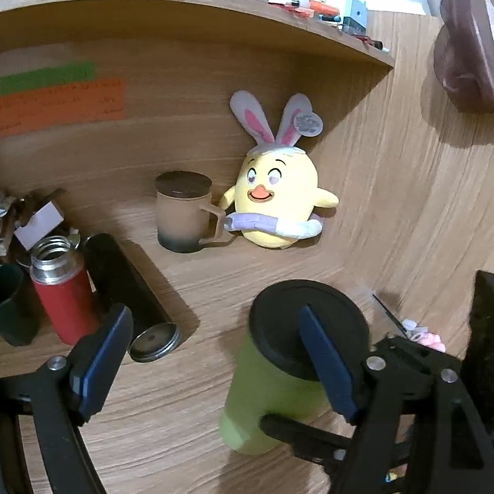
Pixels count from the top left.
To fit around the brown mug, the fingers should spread 9 centimetres.
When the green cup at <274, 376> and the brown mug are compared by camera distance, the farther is the brown mug.
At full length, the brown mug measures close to 14 centimetres.
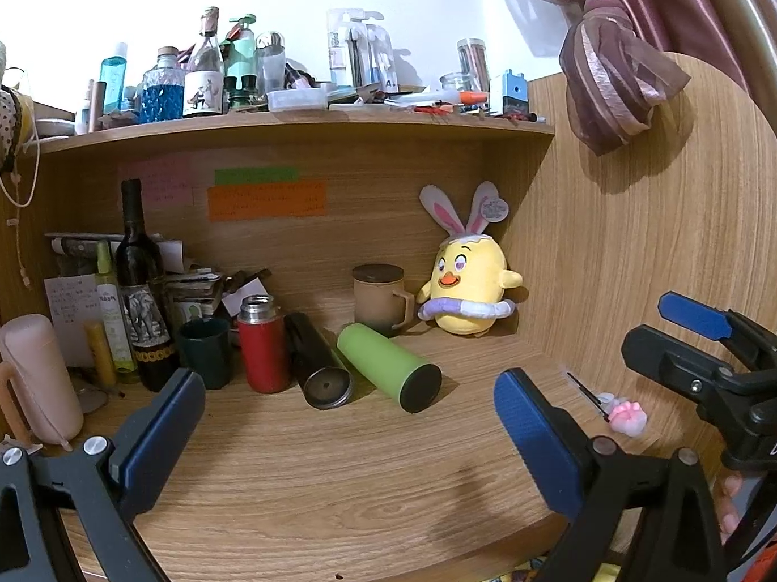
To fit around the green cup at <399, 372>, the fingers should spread 6 centimetres.
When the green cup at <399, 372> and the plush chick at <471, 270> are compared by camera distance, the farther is the plush chick.
